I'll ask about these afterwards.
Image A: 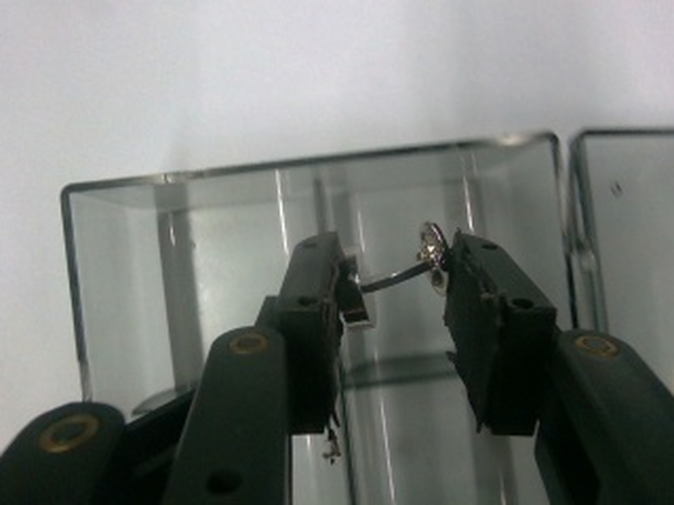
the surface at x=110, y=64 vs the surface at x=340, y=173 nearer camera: the surface at x=340, y=173
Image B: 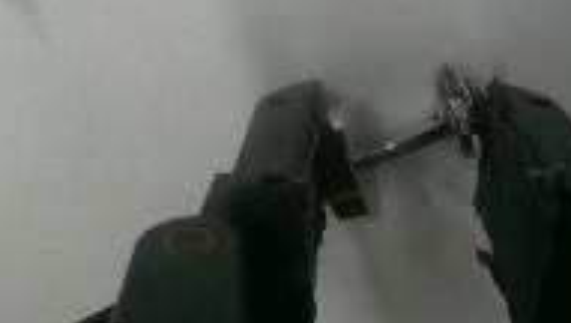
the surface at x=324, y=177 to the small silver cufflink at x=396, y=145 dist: 16 mm
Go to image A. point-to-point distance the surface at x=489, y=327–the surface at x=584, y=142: 107 mm
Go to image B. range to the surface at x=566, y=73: 100 mm
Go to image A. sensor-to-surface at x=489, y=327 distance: 74 mm
